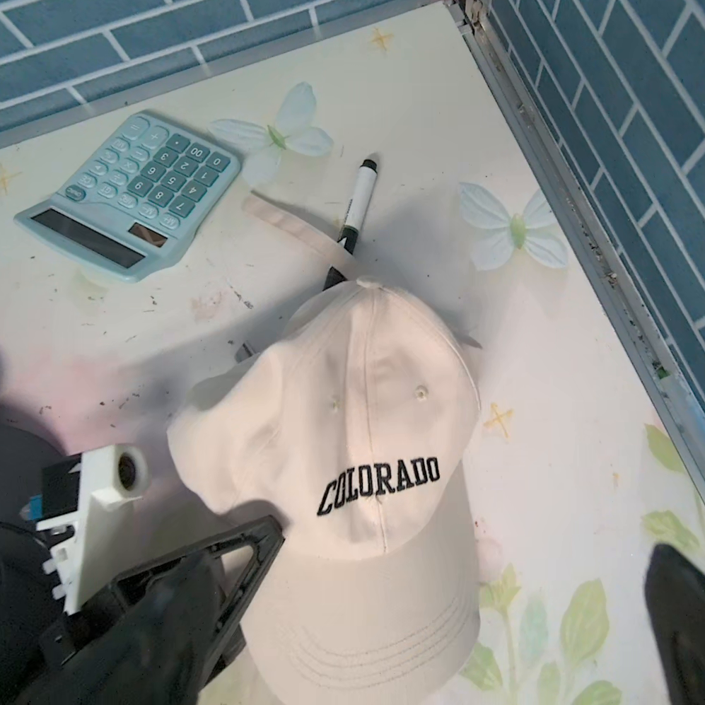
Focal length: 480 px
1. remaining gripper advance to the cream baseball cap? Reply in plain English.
About 0.161m along the axis.
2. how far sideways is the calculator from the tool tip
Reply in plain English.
My estimate is 0.257m to the left.
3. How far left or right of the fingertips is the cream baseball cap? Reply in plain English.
Should be 0.055m to the left.
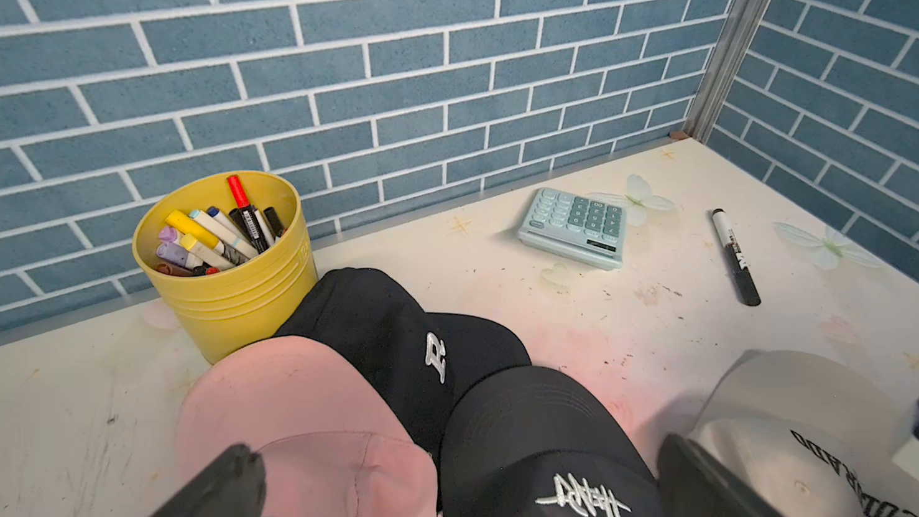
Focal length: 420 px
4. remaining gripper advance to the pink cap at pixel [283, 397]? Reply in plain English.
About 0.133m along the axis.
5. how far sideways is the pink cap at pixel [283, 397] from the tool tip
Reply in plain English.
My estimate is 0.116m to the left.
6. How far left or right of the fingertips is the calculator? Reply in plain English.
Should be 0.142m to the right.
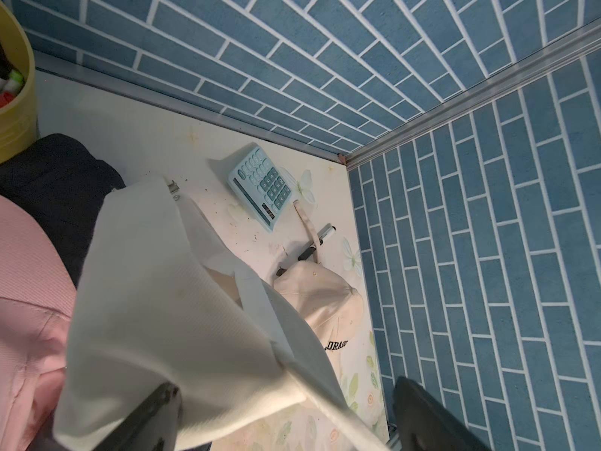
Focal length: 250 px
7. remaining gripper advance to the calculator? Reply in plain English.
About 0.409m along the axis.
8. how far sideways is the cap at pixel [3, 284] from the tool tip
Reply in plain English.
My estimate is 0.223m to the left.
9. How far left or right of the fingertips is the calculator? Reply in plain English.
Should be 0.058m to the left.
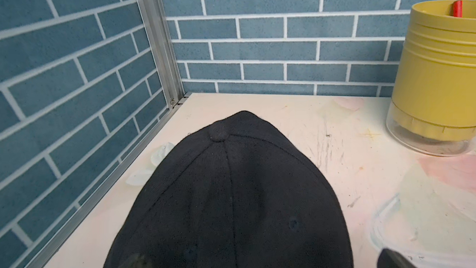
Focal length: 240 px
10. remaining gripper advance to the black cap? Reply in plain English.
About 0.049m along the axis.
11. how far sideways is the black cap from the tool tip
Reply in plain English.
My estimate is 0.026m to the left.
